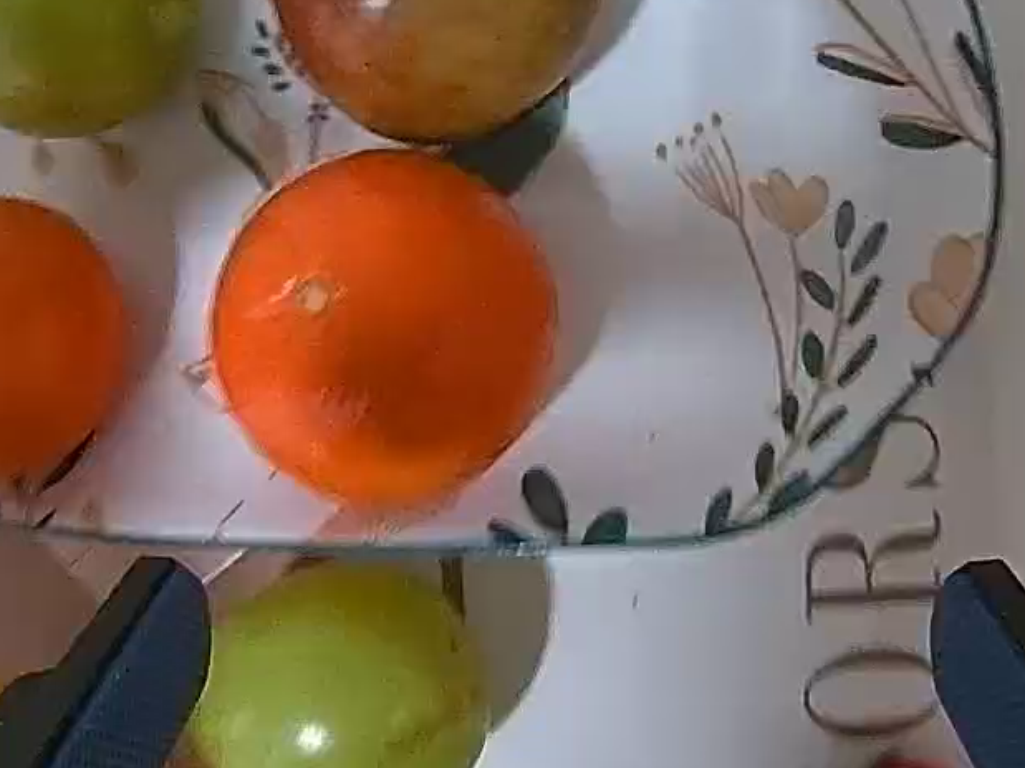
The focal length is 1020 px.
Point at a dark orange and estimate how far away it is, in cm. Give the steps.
Location: (384, 300)
Endpoints: (281, 189), (486, 468)
Size in the image = √((486 − 281)² + (468 − 189)²) = 346 px
Physical size ≈ 6.0 cm
Depth = focal length × physical size / size in the image = 1020 × 6.0 / 346 = 17.7 cm
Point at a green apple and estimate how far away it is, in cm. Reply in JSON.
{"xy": [72, 24], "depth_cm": 19.2}
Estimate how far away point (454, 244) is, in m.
0.166
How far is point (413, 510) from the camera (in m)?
0.192
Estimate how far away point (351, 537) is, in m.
0.189
